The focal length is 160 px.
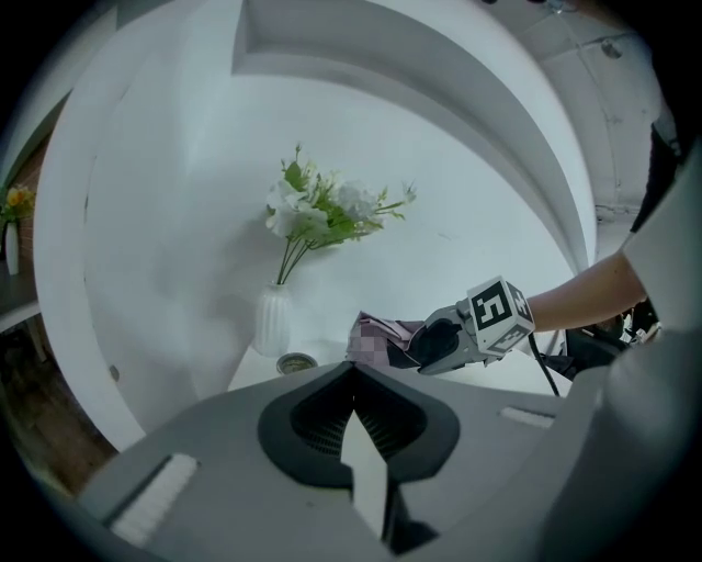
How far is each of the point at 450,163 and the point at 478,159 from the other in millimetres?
139

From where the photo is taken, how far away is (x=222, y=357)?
0.290 metres

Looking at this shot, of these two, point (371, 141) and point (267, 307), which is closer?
point (267, 307)

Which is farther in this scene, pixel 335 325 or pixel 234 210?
pixel 335 325

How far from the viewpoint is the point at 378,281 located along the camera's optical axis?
0.347 metres

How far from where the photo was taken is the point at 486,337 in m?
0.165

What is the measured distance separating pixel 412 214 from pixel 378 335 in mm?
264

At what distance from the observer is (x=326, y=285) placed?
32.2cm

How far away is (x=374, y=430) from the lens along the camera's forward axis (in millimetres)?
80

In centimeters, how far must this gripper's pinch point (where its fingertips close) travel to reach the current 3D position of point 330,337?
24.9

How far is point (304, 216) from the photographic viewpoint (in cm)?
15.0

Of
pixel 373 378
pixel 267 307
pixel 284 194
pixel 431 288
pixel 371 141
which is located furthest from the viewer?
pixel 431 288

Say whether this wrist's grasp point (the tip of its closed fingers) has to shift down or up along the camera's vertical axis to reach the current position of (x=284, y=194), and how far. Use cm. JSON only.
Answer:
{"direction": "up", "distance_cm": 13.6}

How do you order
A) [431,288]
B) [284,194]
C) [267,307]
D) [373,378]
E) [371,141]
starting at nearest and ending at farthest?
[373,378], [284,194], [267,307], [371,141], [431,288]

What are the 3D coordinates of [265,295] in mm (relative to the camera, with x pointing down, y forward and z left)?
(24, 235, 130)

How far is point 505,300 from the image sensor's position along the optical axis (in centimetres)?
16.0

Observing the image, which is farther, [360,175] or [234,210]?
[360,175]

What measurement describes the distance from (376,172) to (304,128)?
0.170 metres

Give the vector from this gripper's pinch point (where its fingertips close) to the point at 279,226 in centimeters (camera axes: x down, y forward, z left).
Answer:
(-10.4, 3.6, 7.6)

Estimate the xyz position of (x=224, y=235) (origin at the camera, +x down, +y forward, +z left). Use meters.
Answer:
(-0.082, 0.256, 0.234)

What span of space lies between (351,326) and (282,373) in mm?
172

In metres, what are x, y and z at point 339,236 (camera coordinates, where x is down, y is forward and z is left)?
(-0.049, 0.183, 0.013)

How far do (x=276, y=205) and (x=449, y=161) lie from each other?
43.8 cm

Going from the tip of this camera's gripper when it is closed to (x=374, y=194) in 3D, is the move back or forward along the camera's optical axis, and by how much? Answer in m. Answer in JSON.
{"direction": "forward", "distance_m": 0.045}

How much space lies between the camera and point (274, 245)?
28.3 centimetres

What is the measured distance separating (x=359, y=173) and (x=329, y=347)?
352 mm

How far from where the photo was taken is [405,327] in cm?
25.7
